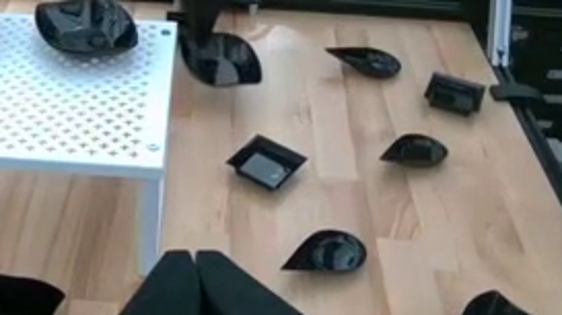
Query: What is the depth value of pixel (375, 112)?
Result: 83.0 centimetres
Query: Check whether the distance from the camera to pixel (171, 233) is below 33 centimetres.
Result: nope
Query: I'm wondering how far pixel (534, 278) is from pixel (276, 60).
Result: 40.2 centimetres
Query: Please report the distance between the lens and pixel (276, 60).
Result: 89.0 centimetres
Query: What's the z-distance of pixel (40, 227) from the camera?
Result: 60.6 centimetres
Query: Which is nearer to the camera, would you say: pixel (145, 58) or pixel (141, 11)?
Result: pixel (145, 58)
